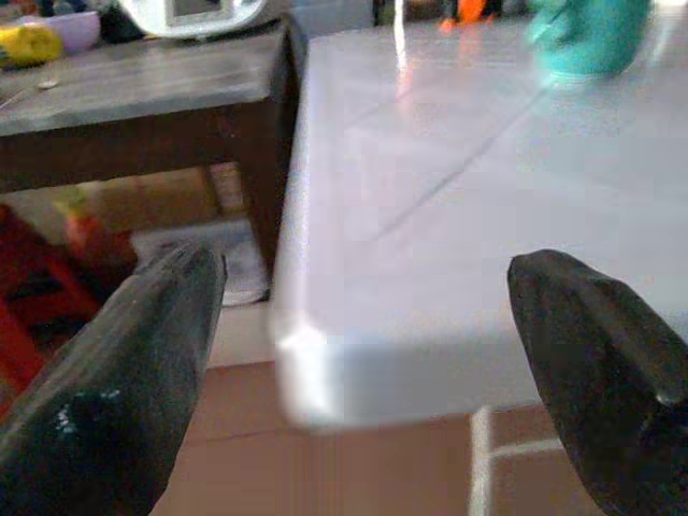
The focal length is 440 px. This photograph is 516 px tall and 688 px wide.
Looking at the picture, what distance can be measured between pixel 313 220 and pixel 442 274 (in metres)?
0.071

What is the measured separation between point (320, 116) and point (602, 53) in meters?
0.217

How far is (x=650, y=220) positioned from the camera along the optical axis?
0.176m

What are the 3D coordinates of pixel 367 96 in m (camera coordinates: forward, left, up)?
(0.382, -0.022, 0.139)

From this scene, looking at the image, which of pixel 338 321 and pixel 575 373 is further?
pixel 338 321

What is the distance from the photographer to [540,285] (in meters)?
0.088

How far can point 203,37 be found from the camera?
816 mm

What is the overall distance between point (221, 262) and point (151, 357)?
3.8 centimetres

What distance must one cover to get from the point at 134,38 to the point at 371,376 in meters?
1.079

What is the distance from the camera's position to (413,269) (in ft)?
0.543

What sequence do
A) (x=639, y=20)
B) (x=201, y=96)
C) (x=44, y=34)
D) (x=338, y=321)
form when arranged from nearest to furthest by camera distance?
(x=338, y=321), (x=639, y=20), (x=201, y=96), (x=44, y=34)

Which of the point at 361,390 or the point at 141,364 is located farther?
the point at 361,390

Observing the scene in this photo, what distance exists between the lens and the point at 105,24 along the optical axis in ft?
3.109

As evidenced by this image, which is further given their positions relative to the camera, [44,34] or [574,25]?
[44,34]

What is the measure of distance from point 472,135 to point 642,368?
23.3 centimetres

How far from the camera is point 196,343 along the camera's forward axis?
8.2 cm

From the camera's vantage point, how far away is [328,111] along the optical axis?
356 millimetres

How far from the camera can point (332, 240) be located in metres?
0.189

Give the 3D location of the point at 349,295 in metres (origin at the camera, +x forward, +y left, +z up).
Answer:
(0.156, -0.003, -0.015)

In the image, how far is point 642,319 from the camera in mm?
68

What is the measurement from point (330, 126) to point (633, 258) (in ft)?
0.731

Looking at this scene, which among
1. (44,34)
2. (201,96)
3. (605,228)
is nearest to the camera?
(605,228)

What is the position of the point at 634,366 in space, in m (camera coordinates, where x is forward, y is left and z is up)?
(0.062, -0.042, -0.016)
